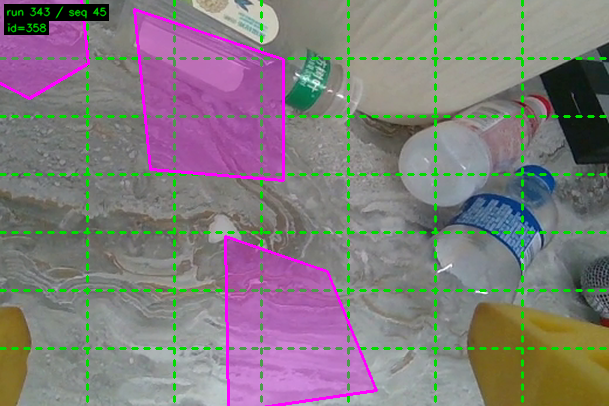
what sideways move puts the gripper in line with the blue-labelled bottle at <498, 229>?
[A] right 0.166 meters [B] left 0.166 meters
[A] right 0.166 meters
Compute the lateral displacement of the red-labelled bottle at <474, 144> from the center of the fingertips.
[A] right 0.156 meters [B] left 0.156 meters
[A] right 0.156 meters
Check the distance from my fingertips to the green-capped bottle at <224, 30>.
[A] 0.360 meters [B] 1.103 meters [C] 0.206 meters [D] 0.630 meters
[C] 0.206 meters
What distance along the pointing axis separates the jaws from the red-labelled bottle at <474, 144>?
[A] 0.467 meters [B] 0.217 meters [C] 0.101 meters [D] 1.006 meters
[B] 0.217 meters
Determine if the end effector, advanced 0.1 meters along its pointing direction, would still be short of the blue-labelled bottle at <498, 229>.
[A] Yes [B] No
[A] Yes
